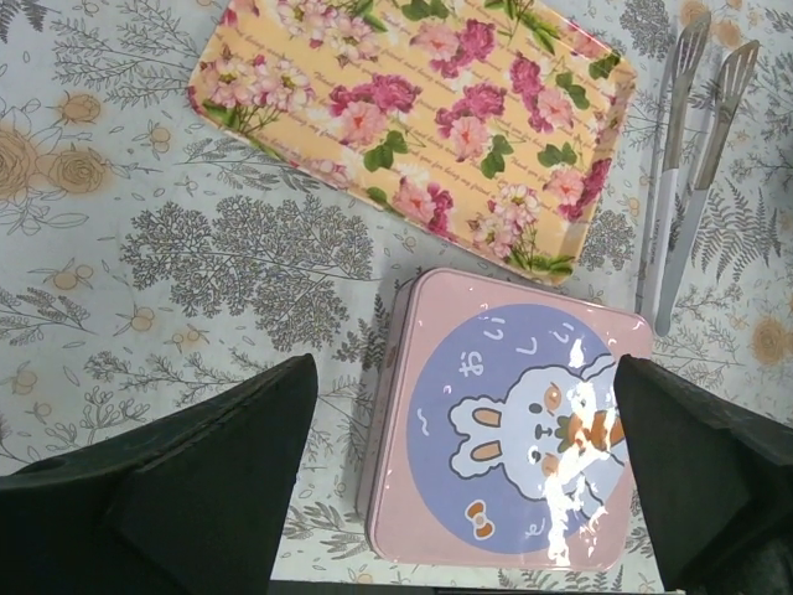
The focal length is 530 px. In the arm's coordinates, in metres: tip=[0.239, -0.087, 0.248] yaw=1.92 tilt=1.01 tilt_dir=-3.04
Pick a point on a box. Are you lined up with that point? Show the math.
Box: at (504, 423)
Going straight down, the gripper lands at: (348, 360)
Error right in the image ≈ 0.091 m
Error up in the image ≈ -0.040 m
Image right, in the arm's axes = (cos(yaw), sin(yaw)) = (cos(1.92), sin(1.92)) = (-0.342, 0.940)
Image up, in the arm's axes = (-sin(yaw), cos(yaw)) = (-0.940, -0.342)
Move = error right · image right + error up · image up = 0.091 · (-0.342, 0.940) + (-0.040) · (-0.940, -0.342) = (0.006, 0.099) m
Goal = tip + move = (0.239, -0.087) + (0.006, 0.099) = (0.245, 0.012) m
Length of the move = √(0.006² + 0.099²) = 0.099 m
Lined up (within 0.02 m)? 0.099 ≥ 0.02, so no
